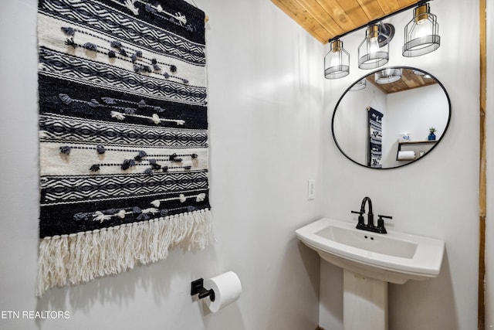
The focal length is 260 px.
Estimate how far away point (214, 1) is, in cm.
82.9
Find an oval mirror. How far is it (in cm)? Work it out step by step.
Pixel: (391, 117)
Endpoints: (334, 139), (448, 96)
Apparent span = sqrt((448 - 334)^2 + (139 - 96)^2) = 122 px
Real span: about 53.7 cm
Distance = focal length * real span / apparent span = 260 * 53.7 / 122 = 114.4 cm
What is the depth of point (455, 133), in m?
0.981
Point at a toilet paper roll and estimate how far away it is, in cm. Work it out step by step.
Pixel: (223, 290)
Endpoints: (209, 309), (235, 273)
Apparent span = sqrt((235 - 209)^2 + (309 - 273)^2) = 44 px
Real span: about 13.5 cm
Distance = focal length * real span / apparent span = 260 * 13.5 / 44 = 79.8 cm
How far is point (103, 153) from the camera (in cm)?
60.9
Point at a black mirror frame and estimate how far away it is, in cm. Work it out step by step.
Pixel: (367, 76)
Endpoints: (331, 133), (448, 99)
Apparent span = sqrt((448 - 331)^2 + (133 - 99)^2) = 122 px
Real span: about 60.7 cm
Distance = focal length * real span / apparent span = 260 * 60.7 / 122 = 129.4 cm
